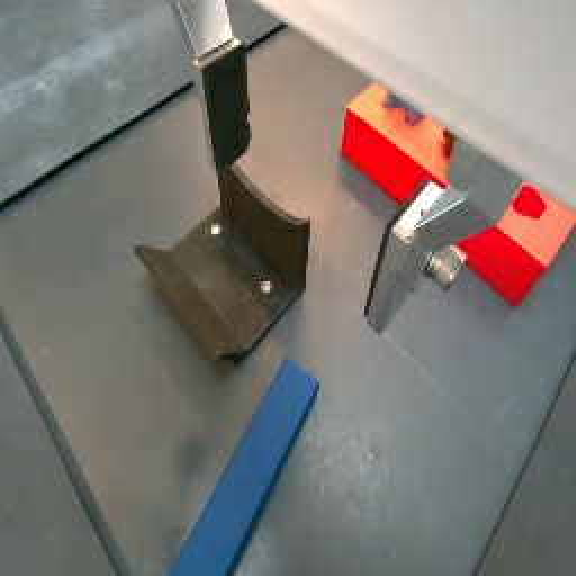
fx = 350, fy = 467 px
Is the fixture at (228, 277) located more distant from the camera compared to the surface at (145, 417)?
Yes.
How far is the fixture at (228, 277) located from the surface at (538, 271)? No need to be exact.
Roughly 279mm.
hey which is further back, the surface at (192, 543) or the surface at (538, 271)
The surface at (538, 271).
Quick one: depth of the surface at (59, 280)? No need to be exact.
Roughly 348mm.
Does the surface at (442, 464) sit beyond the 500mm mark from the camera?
No.
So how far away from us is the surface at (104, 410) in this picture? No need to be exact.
Roughly 292mm.
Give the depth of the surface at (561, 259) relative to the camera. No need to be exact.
Roughly 361mm.
